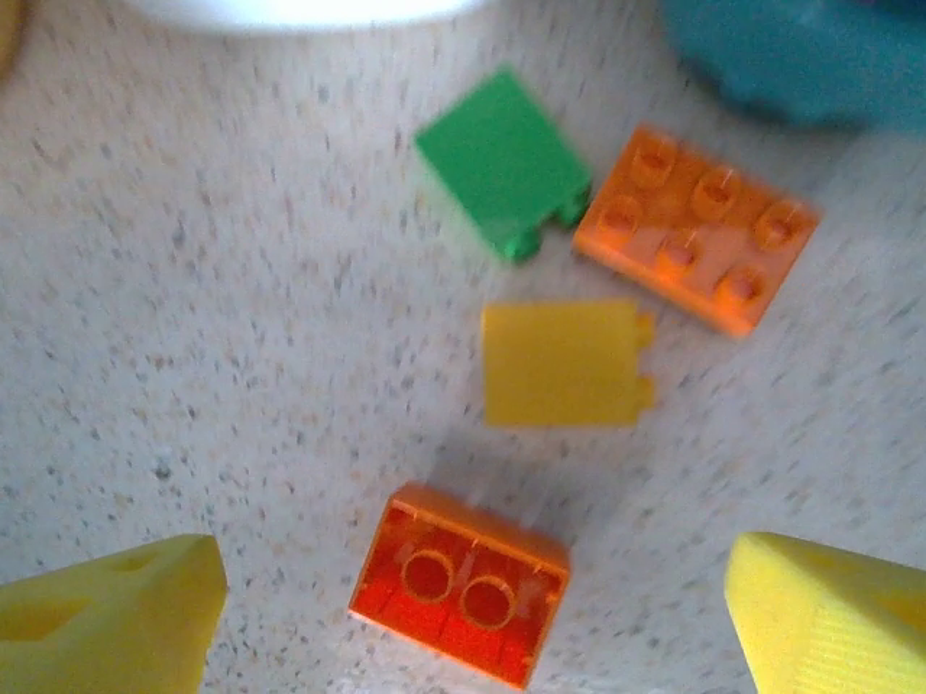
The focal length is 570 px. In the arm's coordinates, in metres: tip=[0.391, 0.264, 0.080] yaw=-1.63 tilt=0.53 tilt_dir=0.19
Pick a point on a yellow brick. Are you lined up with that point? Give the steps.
Yellow brick: at (565, 365)
Spot straight below the gripper: (507, 489)
Gap right in the image ≈ 0.016 m
Gap up in the image ≈ 0.034 m
Image right, in the arm's axes = (cos(yaw), sin(yaw)) = (cos(-1.63), sin(-1.63)) = (-0.059, -0.998)
Image up, in the arm's axes = (-sin(yaw), cos(yaw)) = (0.998, -0.059)
Move = gap right × image right + gap up × image up = 0.016 × (-0.059, -0.998) + 0.034 × (0.998, -0.059) = (0.033, -0.018) m
Goal = tip + move = (0.391, 0.264) + (0.033, -0.018) = (0.424, 0.246) m
Distance to move = √(0.033² + (-0.018)²) = 0.038 m
Lined up (within 0.02 m)? 0.038 ≥ 0.02, so no
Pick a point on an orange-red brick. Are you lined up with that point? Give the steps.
Orange-red brick: at (460, 580)
Spot straight below the gripper: (507, 489)
Gap right in the image ≈ -0.011 m
Gap up in the image ≈ -0.020 m
Image right, in the arm's axes = (cos(yaw), sin(yaw)) = (cos(-1.63), sin(-1.63)) = (-0.059, -0.998)
Image up, in the arm's axes = (-sin(yaw), cos(yaw)) = (0.998, -0.059)
Move = gap right × image right + gap up × image up = -0.011 × (-0.059, -0.998) + (-0.020) × (0.998, -0.059) = (-0.019, 0.012) m
Goal = tip + move = (0.391, 0.264) + (-0.019, 0.012) = (0.372, 0.276) m
Distance to move = √((-0.019)² + 0.012²) = 0.022 m
Lined up (within 0.02 m)? 0.022 ≥ 0.02, so no
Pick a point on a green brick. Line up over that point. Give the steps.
Green brick: at (499, 164)
Spot straight below the gripper: (507, 489)
Gap right in the image ≈ 0.001 m
Gap up in the image ≈ 0.085 m
Image right, in the arm's axes = (cos(yaw), sin(yaw)) = (cos(-1.63), sin(-1.63)) = (-0.059, -0.998)
Image up, in the arm's axes = (-sin(yaw), cos(yaw)) = (0.998, -0.059)
Move = gap right × image right + gap up × image up = 0.001 × (-0.059, -0.998) + 0.085 × (0.998, -0.059) = (0.085, -0.006) m
Goal = tip + move = (0.391, 0.264) + (0.085, -0.006) = (0.476, 0.258) m
Distance to move = √(0.085² + (-0.006)²) = 0.085 m
Lined up before the move (within 0.02 m)? 0.085 ≥ 0.02, so no
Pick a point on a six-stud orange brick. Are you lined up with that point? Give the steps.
Six-stud orange brick: at (698, 246)
Spot straight below the gripper: (507, 489)
Gap right in the image ≈ 0.047 m
Gap up in the image ≈ 0.061 m
Image right, in the arm's axes = (cos(yaw), sin(yaw)) = (cos(-1.63), sin(-1.63)) = (-0.059, -0.998)
Image up, in the arm's axes = (-sin(yaw), cos(yaw)) = (0.998, -0.059)
Move = gap right × image right + gap up × image up = 0.047 × (-0.059, -0.998) + 0.061 × (0.998, -0.059) = (0.058, -0.051) m
Goal = tip + move = (0.391, 0.264) + (0.058, -0.051) = (0.449, 0.213) m
Distance to move = √(0.058² + (-0.051)²) = 0.077 m
Lined up (within 0.02 m)? 0.077 ≥ 0.02, so no
